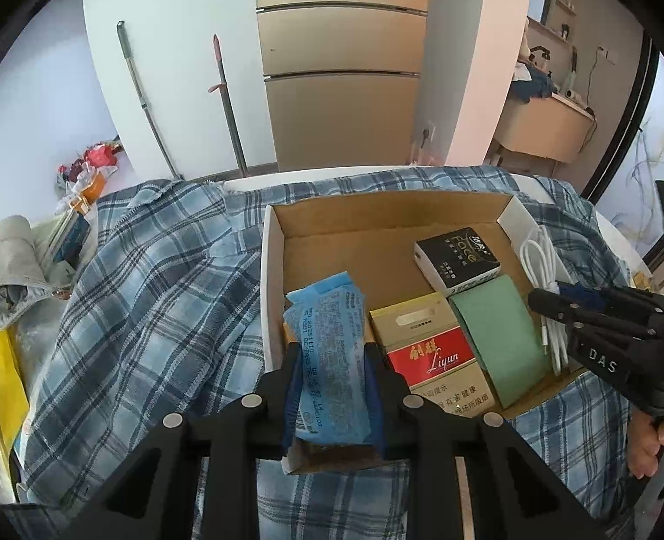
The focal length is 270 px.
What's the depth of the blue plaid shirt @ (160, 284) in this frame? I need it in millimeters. The blue plaid shirt @ (160, 284) sits about 179 mm away.
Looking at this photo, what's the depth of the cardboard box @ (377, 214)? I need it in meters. 0.222 m or so.
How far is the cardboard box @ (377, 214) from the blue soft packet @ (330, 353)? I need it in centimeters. About 14.7 cm.
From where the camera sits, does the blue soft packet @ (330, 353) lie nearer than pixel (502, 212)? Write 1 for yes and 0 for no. 1
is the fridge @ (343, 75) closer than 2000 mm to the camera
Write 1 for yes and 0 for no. 1
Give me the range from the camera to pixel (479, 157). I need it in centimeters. Close to 111.8 cm.
